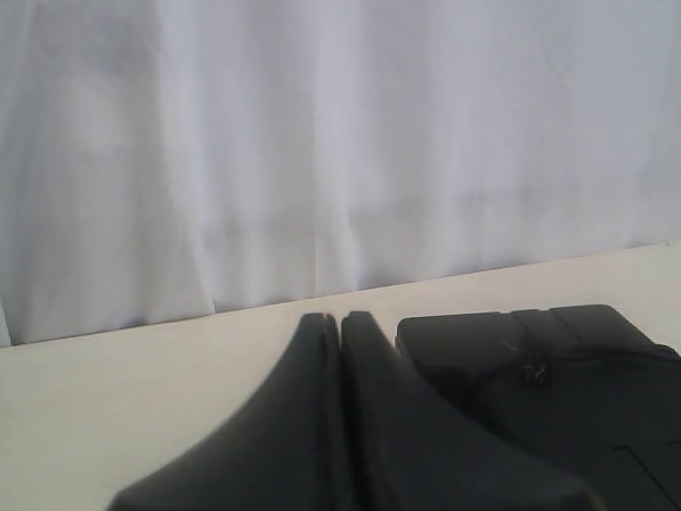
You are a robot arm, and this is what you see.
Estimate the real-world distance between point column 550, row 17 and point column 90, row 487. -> ~66.2cm
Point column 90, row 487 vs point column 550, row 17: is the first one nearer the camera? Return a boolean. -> true
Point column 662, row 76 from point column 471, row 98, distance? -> ~27.4cm
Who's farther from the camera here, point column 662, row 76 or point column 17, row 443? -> point column 662, row 76
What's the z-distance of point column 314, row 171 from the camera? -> ~64.6cm
